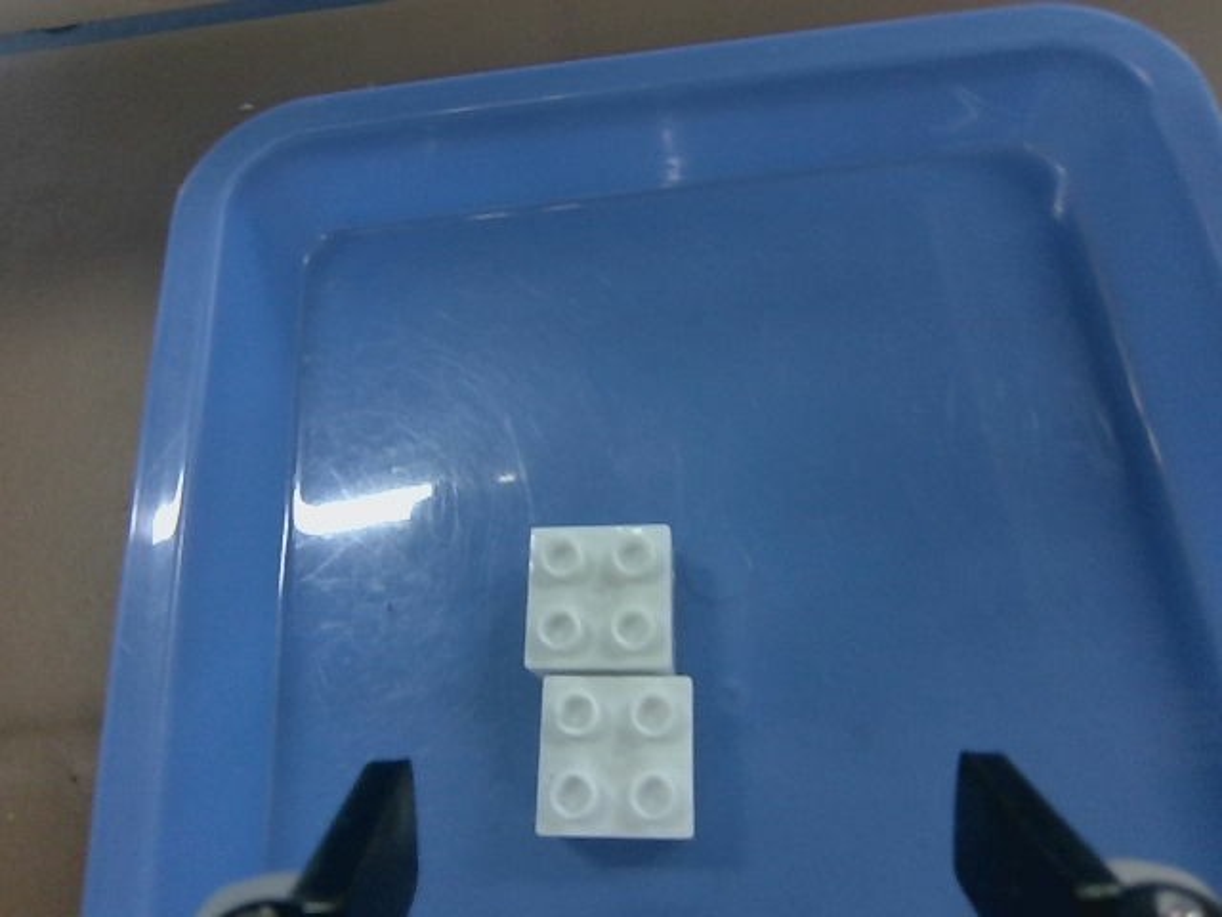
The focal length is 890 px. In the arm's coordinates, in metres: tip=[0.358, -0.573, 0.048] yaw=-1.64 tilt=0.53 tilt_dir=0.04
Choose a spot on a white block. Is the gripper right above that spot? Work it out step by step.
White block: pixel (613, 730)
Spot straight below the gripper: (681, 786)
Offset right in the image ≈ -0.014 m
Offset up in the image ≈ 0.011 m
Image right, in the arm's axes = (cos(yaw), sin(yaw)) = (cos(-1.64), sin(-1.64)) = (-0.069, -0.998)
Image up, in the arm's axes = (-sin(yaw), cos(yaw)) = (0.998, -0.069)
Move = offset right * image right + offset up * image up = -0.014 * (-0.069, -0.998) + 0.011 * (0.998, -0.069) = (0.012, 0.013) m
New position = tip + move = (0.358, -0.573) + (0.012, 0.013) = (0.370, -0.560) m
Distance to move = sqrt(0.012^2 + 0.013^2) = 0.018 m
Lined up (within 0.02 m)? 0.018 < 0.02, so yes
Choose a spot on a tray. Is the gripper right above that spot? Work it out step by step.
Tray: pixel (850, 304)
Spot straight below the gripper: (681, 786)
Offset right in the image ≈ 0.051 m
Offset up in the image ≈ 0.121 m
Image right, in the arm's axes = (cos(yaw), sin(yaw)) = (cos(-1.64), sin(-1.64)) = (-0.069, -0.998)
Image up, in the arm's axes = (-sin(yaw), cos(yaw)) = (0.998, -0.069)
Move = offset right * image right + offset up * image up = 0.051 * (-0.069, -0.998) + 0.121 * (0.998, -0.069) = (0.117, -0.059) m
New position = tip + move = (0.358, -0.573) + (0.117, -0.059) = (0.475, -0.632) m
Distance to move = sqrt(0.117^2 + (-0.059)^2) = 0.131 m
Lined up (within 0.02 m)? 0.131 >= 0.02, so no
